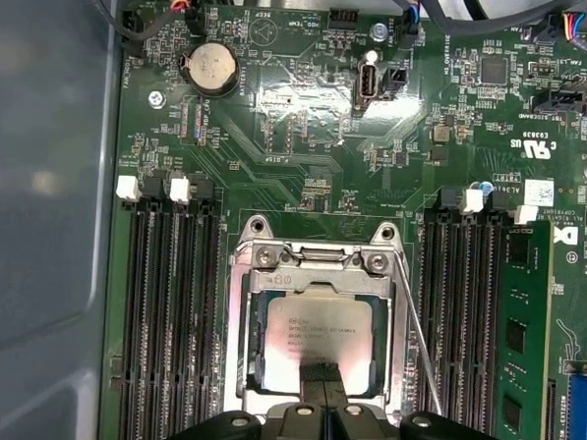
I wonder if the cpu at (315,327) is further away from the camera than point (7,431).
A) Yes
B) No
A
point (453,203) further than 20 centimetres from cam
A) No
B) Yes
A
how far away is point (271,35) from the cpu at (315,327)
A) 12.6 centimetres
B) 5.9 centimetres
A
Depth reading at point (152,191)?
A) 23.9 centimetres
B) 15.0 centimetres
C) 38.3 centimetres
B
